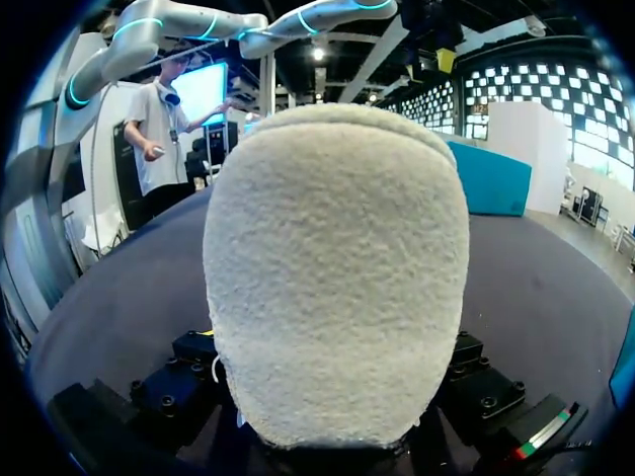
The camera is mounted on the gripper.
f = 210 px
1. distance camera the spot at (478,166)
That's 0.310 meters.
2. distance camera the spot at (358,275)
That's 0.044 meters.
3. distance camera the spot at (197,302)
That's 0.162 meters.
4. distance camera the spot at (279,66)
That's 4.789 meters.
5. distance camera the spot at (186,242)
That's 0.276 meters.
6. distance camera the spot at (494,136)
That's 3.659 meters.
